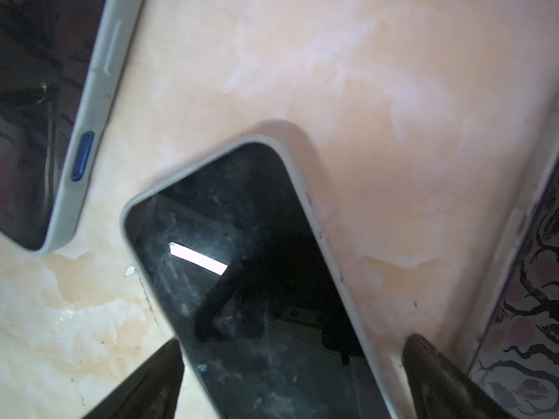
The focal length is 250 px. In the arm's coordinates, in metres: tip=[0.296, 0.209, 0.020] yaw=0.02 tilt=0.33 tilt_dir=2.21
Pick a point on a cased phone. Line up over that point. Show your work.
Cased phone: pixel (256, 285)
Where the gripper would land: (292, 343)
Gap right in the image ≈ -0.015 m
Gap up in the image ≈ 0.022 m
Image right, in the arm's axes = (cos(yaw), sin(yaw)) = (cos(0.02), sin(0.02)) = (1.000, 0.020)
Image up, in the arm's axes = (-sin(yaw), cos(yaw)) = (-0.020, 1.000)
Move = gap right × image right + gap up × image up = -0.015 × (1.000, 0.020) + 0.022 × (-0.020, 1.000) = (-0.015, 0.022) m
New position = tip + move = (0.296, 0.209) + (-0.015, 0.022) = (0.281, 0.231) m
Length of the move = √((-0.015)² + 0.022²) = 0.027 m
Lined up to begin with (within 0.02 m)? 0.027 ≥ 0.02, so no
